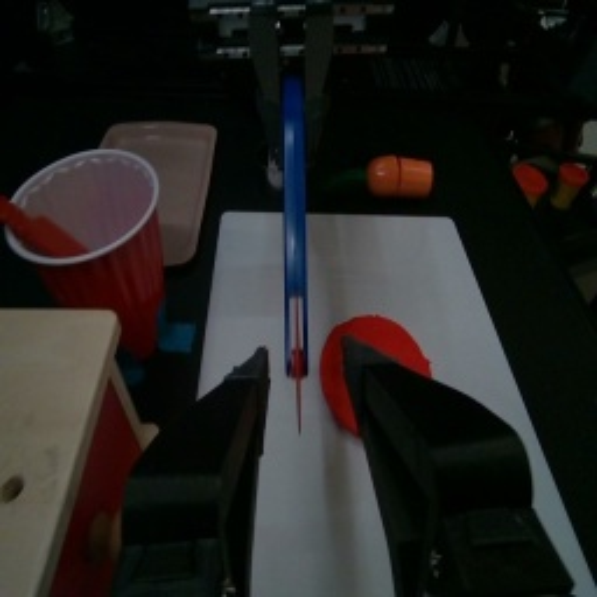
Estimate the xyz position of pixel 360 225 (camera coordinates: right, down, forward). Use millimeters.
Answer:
(78, -66, 416)

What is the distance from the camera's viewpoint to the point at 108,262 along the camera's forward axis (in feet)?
0.760

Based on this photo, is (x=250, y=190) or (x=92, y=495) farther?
(x=250, y=190)

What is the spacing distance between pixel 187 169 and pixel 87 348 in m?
0.304

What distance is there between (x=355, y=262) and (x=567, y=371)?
0.206m

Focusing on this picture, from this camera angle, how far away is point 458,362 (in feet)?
1.047

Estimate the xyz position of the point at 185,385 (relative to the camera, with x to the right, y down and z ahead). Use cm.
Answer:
(-8.7, 5.2, 29.6)

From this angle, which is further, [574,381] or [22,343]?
[574,381]

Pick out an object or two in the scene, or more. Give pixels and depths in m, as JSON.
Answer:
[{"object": "white mat", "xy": [353, 281], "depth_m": 0.367}, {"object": "flat red disc", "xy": [381, 334], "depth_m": 0.319}]

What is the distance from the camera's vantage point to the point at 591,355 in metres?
0.334

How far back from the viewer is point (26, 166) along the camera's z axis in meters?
0.458

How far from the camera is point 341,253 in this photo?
1.277 feet

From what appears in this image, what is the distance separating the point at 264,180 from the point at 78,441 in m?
0.341

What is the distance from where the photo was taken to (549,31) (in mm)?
670

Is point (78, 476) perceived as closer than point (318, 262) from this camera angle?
Yes

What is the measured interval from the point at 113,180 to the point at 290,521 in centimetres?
23.7

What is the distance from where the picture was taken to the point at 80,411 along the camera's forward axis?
167mm

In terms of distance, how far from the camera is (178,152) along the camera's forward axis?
0.474 meters
